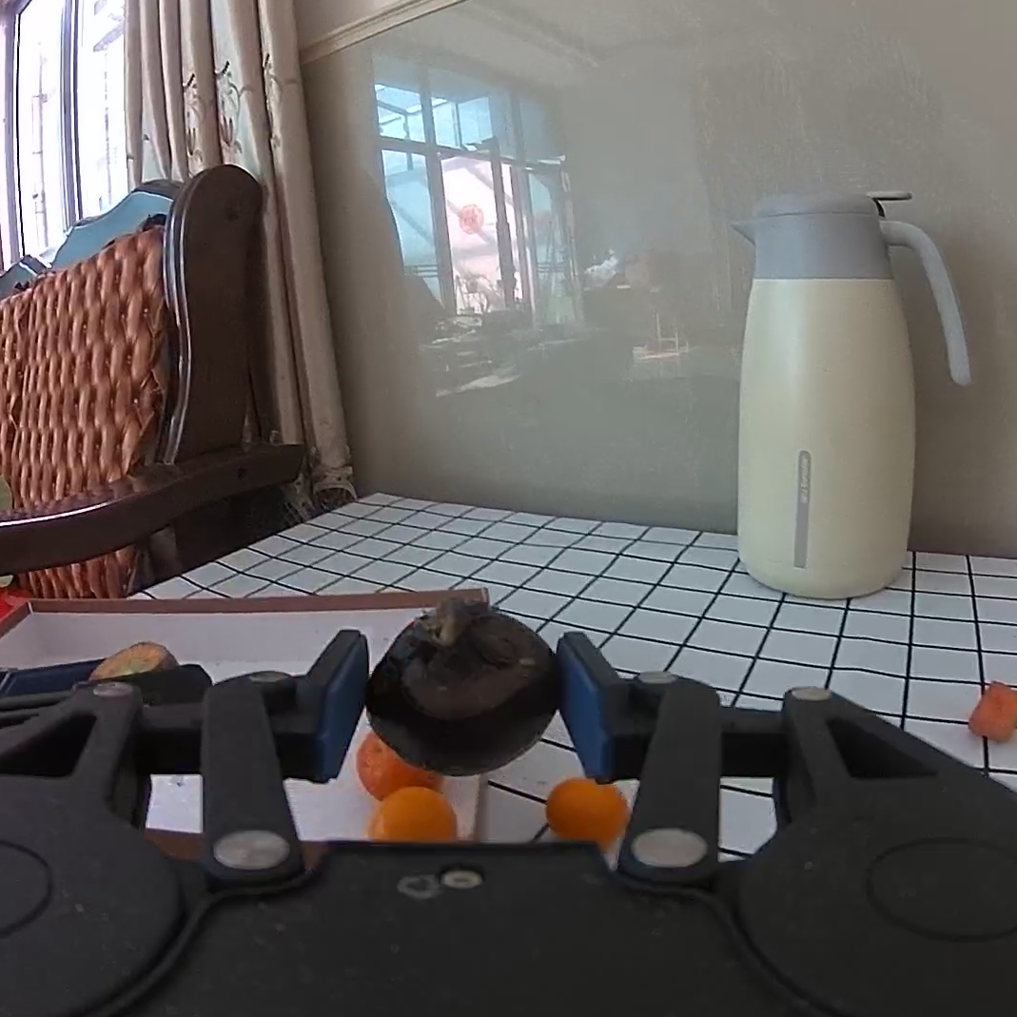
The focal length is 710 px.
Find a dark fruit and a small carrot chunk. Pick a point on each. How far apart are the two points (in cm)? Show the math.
Dark fruit: pixel (461, 694), depth ≈ 12.3 cm
Small carrot chunk: pixel (1001, 707), depth ≈ 25.2 cm
Offset across the image ≈ 26.4 cm
Depth offset = 25.2 - 12.3 = 12.9 cm
Distance = √(offset across the image² + depth offset²) = √(26.4² + 12.9²) = 29.4 cm
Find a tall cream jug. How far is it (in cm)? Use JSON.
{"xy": [826, 377], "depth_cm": 40.4}
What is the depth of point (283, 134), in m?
0.735
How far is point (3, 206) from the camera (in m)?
1.647
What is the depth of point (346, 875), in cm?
5.4
